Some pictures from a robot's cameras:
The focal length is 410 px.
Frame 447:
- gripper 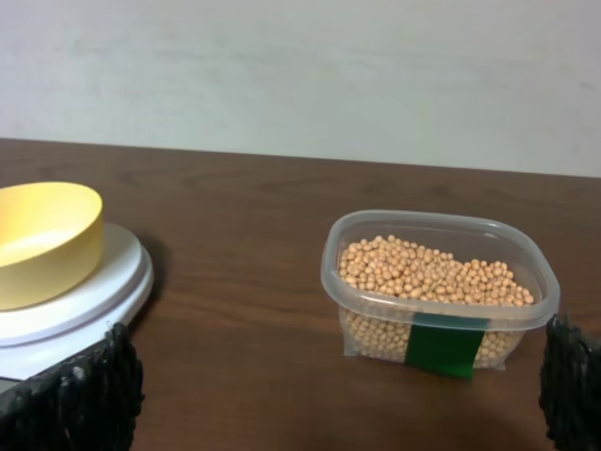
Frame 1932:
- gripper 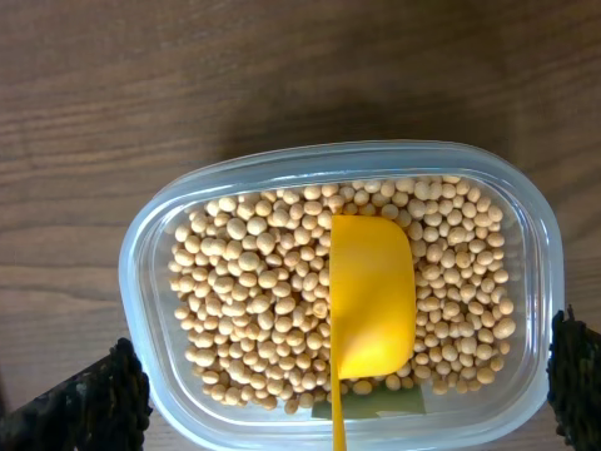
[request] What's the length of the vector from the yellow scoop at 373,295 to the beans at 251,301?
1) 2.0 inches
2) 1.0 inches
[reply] 1
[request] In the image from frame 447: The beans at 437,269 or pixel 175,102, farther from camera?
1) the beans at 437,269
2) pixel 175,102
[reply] 2
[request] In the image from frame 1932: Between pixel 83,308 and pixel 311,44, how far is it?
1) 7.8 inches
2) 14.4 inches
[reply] 1
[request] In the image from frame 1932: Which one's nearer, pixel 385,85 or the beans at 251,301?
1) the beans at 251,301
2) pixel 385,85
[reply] 1
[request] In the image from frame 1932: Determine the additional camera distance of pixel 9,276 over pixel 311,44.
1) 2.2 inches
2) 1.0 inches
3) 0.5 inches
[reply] 1
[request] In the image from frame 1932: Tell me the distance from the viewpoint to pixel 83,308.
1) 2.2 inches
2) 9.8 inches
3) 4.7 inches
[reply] 2
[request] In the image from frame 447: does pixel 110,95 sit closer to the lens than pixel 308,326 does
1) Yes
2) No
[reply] 2
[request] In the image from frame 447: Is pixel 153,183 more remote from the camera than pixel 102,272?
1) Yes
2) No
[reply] 1
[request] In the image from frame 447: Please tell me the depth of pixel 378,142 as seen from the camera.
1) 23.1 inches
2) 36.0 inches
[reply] 1
